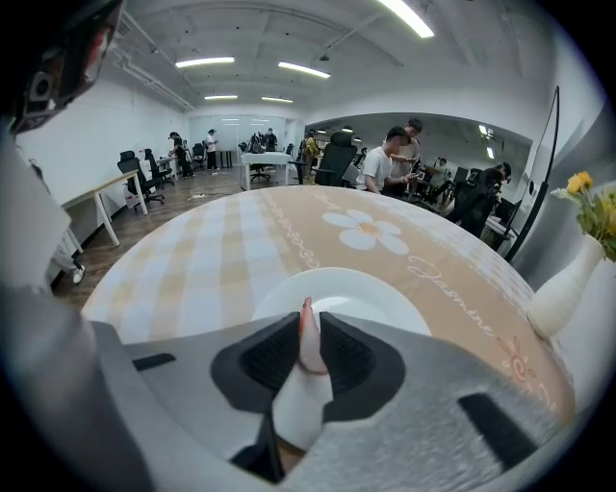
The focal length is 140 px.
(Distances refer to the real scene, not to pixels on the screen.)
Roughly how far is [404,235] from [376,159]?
1.392 metres

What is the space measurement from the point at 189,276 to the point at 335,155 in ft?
5.738

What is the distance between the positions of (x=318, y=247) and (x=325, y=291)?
79mm

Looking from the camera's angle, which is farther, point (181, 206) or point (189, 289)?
point (181, 206)

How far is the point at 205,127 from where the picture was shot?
412.2 cm

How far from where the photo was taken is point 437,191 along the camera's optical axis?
3.047m

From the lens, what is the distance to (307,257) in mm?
189

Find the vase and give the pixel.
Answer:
(563,288)

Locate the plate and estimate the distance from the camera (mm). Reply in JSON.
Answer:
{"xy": [385, 292], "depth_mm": 140}

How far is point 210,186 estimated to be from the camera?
9.656 feet

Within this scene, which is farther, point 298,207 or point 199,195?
point 199,195

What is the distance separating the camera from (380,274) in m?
0.176

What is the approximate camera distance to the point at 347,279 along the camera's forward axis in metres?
0.153

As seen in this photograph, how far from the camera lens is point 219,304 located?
0.117 metres

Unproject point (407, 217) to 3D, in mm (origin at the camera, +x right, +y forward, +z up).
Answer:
(301, 389, 75)

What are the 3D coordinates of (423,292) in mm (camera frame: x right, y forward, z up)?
(149, 153, -65)

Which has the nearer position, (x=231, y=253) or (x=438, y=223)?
(x=231, y=253)

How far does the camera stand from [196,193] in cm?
251.3

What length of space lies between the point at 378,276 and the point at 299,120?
685.7 cm

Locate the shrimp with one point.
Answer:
(312, 357)
